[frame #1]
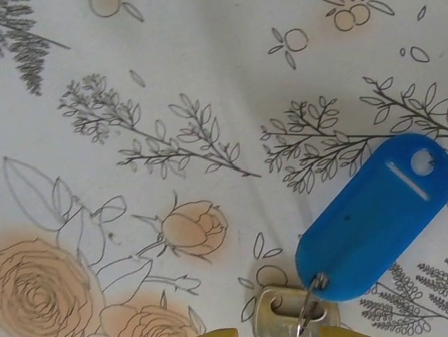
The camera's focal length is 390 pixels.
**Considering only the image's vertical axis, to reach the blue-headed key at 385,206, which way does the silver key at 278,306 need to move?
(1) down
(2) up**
2

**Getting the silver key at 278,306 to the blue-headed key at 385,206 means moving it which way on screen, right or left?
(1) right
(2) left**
1

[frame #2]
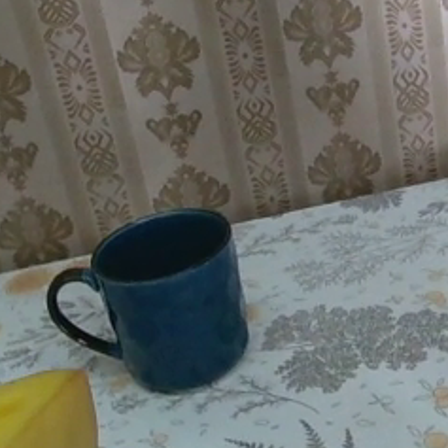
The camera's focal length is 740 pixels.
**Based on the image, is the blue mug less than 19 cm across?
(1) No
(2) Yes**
2

